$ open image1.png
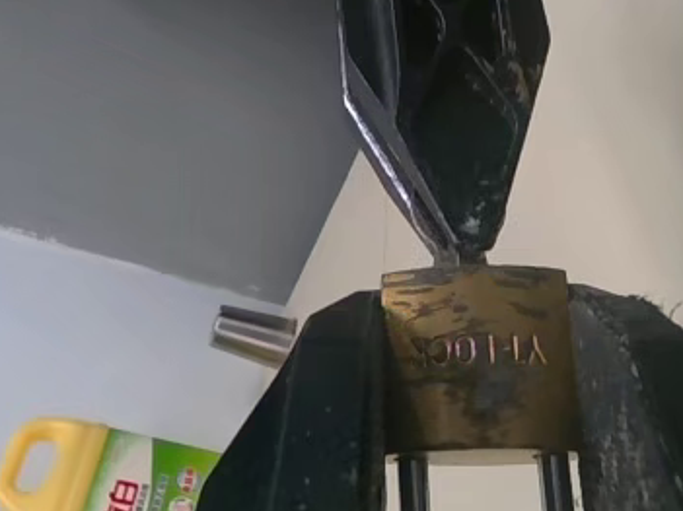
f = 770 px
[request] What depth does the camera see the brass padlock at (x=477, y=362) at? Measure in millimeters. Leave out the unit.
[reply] 96
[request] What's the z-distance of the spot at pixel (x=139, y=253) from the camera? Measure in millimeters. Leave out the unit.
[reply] 1027
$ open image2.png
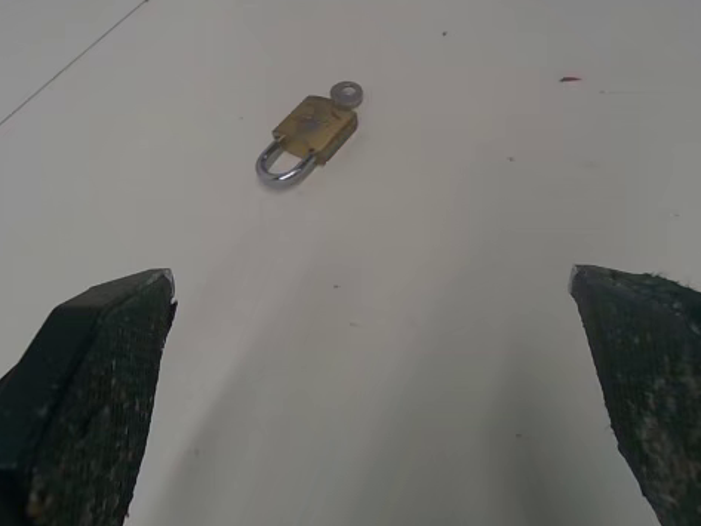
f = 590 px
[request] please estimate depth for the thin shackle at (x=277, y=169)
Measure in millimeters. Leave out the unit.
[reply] 217
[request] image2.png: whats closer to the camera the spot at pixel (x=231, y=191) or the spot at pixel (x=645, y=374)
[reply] spot at pixel (x=645, y=374)
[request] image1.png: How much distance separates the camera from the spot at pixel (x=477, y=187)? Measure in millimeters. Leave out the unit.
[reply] 100
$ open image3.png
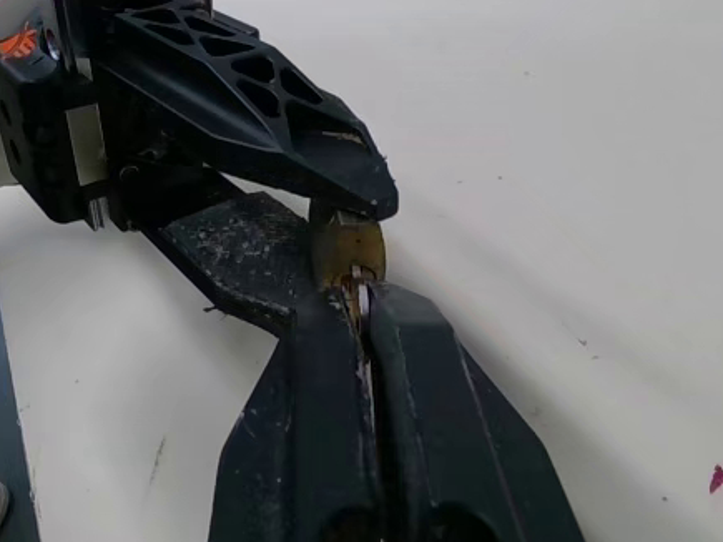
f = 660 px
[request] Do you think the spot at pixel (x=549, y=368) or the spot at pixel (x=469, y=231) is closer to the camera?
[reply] spot at pixel (x=549, y=368)
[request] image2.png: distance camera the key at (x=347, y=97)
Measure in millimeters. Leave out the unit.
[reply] 227
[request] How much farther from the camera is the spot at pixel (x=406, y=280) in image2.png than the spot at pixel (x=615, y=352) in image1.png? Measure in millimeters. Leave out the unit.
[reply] 99
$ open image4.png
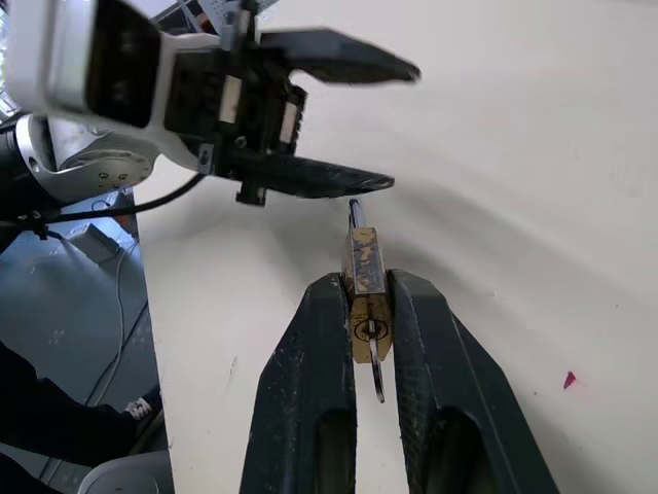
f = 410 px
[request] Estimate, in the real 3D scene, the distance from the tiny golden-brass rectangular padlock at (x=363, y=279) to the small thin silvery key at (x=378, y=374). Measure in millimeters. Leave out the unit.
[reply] 25
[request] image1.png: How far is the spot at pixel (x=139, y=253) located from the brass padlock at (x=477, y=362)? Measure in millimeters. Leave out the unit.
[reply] 972
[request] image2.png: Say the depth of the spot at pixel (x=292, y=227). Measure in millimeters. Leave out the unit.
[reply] 199
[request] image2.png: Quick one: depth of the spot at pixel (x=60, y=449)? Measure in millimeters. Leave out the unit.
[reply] 62
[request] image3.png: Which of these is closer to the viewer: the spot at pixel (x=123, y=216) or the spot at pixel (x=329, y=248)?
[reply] spot at pixel (x=329, y=248)
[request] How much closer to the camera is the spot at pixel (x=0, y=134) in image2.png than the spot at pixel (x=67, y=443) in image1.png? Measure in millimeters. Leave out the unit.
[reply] 485
